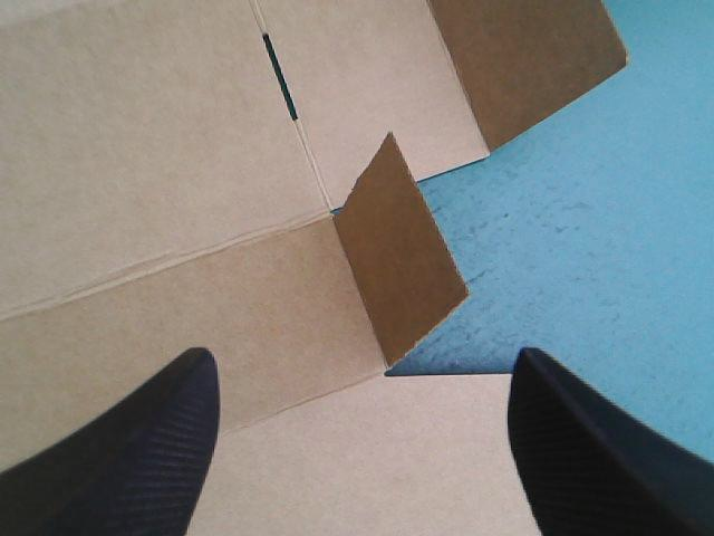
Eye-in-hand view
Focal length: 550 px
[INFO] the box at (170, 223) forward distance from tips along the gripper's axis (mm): 203
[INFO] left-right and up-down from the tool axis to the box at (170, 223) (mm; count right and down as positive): (-111, 31)
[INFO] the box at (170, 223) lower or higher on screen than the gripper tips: higher
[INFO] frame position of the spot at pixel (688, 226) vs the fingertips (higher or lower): higher
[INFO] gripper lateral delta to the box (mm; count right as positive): -111
